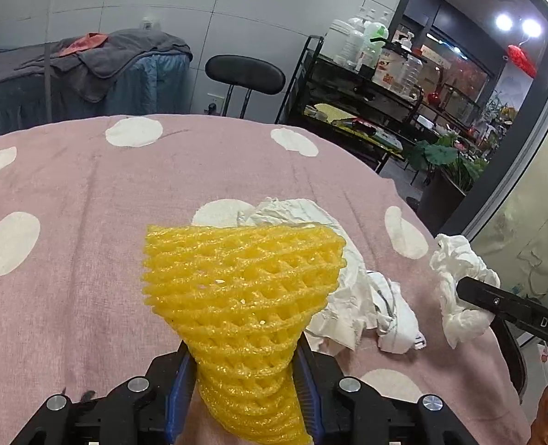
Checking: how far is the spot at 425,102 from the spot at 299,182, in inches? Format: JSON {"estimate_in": 173.9}
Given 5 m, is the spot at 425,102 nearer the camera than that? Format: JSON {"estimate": true}
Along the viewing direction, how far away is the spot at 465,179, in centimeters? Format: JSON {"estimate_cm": 190.0}
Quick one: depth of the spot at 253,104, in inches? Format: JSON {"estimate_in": 44.0}
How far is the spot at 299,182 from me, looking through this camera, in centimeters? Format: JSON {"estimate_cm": 29.2}
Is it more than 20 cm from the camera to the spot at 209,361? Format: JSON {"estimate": false}
